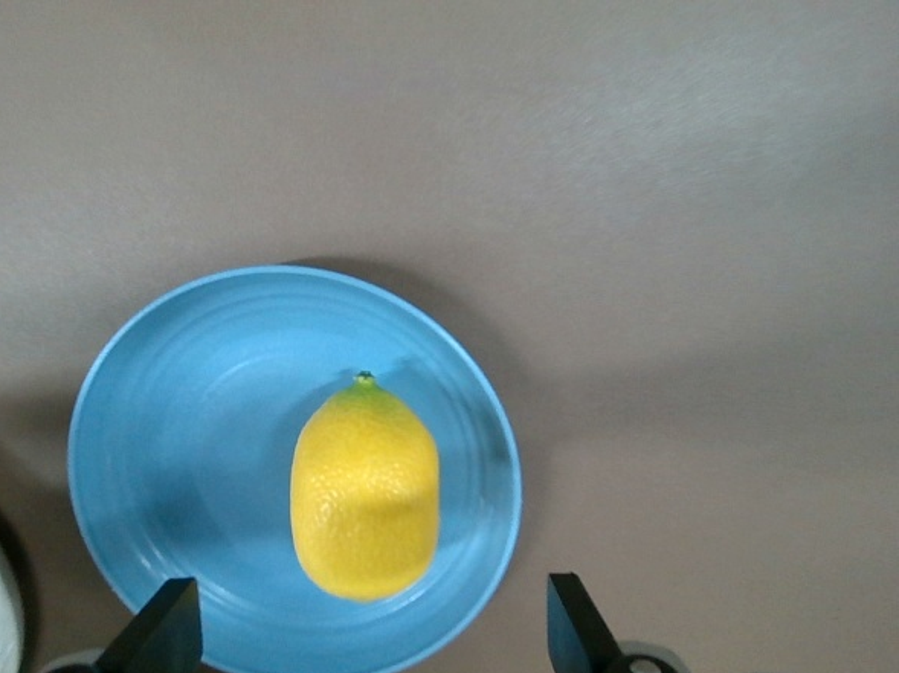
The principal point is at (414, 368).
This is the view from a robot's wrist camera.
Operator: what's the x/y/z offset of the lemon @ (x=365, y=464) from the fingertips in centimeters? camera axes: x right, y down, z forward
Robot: (-0.7, -2.5, 5.2)
